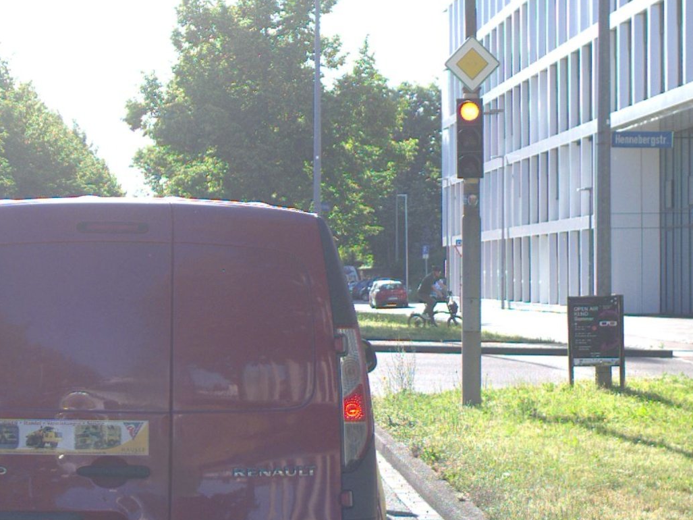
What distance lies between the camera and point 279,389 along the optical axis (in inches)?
295

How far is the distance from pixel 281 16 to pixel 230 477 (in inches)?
2400

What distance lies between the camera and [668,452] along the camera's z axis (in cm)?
1820

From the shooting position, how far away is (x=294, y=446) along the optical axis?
7477 mm

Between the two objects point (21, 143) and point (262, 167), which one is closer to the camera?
point (262, 167)

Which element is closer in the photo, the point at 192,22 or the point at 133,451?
the point at 133,451

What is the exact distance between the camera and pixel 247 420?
24.5 ft

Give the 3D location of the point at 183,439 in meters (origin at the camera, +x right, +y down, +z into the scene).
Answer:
(-0.52, 0.58, 7.45)

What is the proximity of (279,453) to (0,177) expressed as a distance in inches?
2755

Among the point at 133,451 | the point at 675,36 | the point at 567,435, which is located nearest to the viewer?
the point at 133,451

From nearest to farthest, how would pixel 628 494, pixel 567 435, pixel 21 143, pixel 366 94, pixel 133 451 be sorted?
pixel 133 451, pixel 628 494, pixel 567 435, pixel 366 94, pixel 21 143

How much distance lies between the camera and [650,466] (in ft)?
55.4

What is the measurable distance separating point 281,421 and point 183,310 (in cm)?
48

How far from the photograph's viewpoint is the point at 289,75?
66.8 meters

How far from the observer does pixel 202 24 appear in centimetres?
6942

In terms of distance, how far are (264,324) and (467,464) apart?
9.30 meters

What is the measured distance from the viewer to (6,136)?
79.2m

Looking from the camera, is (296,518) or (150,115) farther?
(150,115)

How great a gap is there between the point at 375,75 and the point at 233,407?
62.5 meters

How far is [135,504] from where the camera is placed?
7.46 meters

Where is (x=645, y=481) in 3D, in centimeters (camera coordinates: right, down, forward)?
(198, 146, 1543)

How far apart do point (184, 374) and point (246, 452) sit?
32cm

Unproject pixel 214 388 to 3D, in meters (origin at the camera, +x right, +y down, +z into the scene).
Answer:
(-0.43, 0.41, 7.45)
